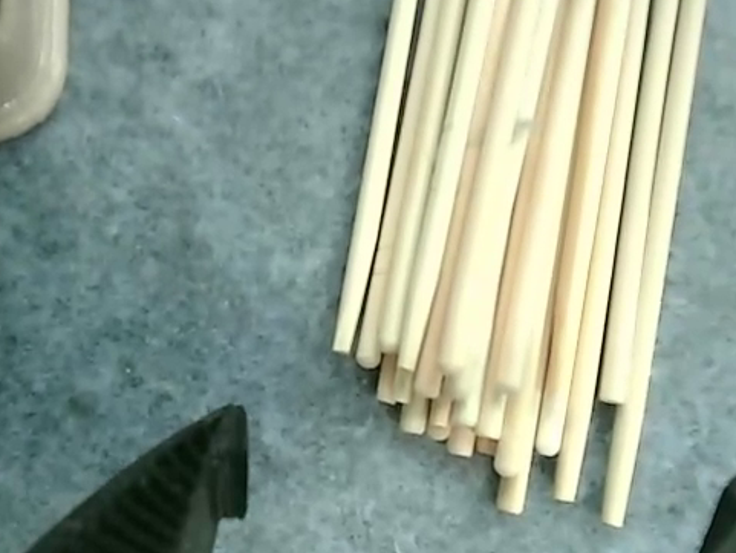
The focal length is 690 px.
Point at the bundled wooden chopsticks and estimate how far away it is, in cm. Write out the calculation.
Pixel: (513, 164)
Opposite edges: (361, 185), (673, 233)
Apparent size = √((673 - 361)² + (233 - 185)²) = 316 px
Actual size ≈ 7.3 cm
Distance = focal length × actual size / apparent size = 690 × 7.3 / 316 = 15.9 cm
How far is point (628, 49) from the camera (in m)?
0.161
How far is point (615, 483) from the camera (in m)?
0.150
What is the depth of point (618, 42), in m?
0.157
